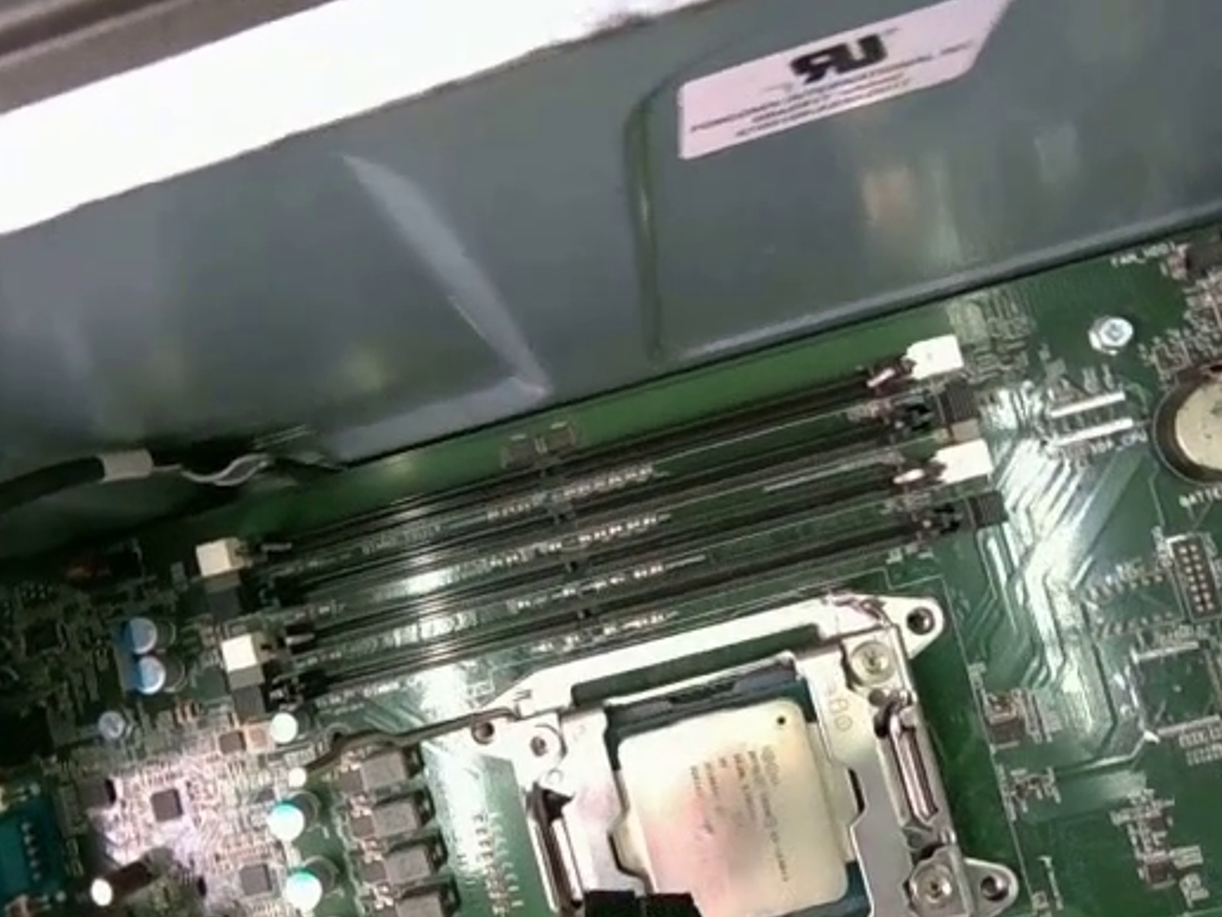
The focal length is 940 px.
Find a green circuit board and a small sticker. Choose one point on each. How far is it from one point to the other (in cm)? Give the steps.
Green circuit board: pixel (1135, 631), depth ≈ 18.8 cm
Small sticker: pixel (872, 62), depth ≈ 8.8 cm
Offset across the image ≈ 10.7 cm
Depth offset = 18.8 - 8.8 = 10.0 cm
Total distance = √(offset across the image² + depth offset²) = √(10.7² + 10.0²) = 14.6 cm
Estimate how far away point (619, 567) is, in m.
0.197
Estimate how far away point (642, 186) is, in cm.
10.3
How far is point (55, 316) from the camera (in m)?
0.103
